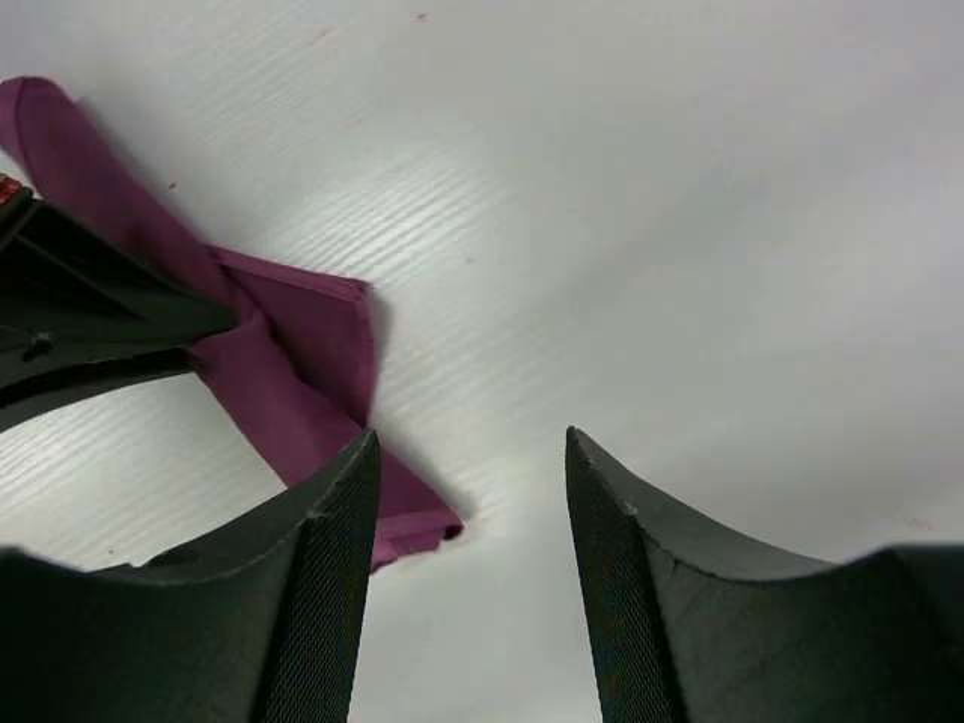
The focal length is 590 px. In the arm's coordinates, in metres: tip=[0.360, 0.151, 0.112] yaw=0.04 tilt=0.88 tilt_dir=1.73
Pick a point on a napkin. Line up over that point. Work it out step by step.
Napkin: pixel (286, 377)
Going straight down, the gripper lands at: (508, 412)
Offset right in the picture: about -0.094 m
Offset up in the picture: about 0.015 m
Picture right, in the arm's axes = (cos(yaw), sin(yaw)) = (cos(0.04), sin(0.04)) = (0.999, 0.040)
Picture up, in the arm's axes = (-sin(yaw), cos(yaw)) = (-0.040, 0.999)
Move = offset right * picture right + offset up * picture up = -0.094 * (0.999, 0.040) + 0.015 * (-0.040, 0.999) = (-0.095, 0.011) m
Target = tip + move = (0.360, 0.151) + (-0.095, 0.011) = (0.265, 0.162) m
Distance to move = sqrt((-0.095)^2 + 0.011^2) = 0.096 m
Lined up before moving (within 0.02 m)? 0.096 >= 0.02, so no
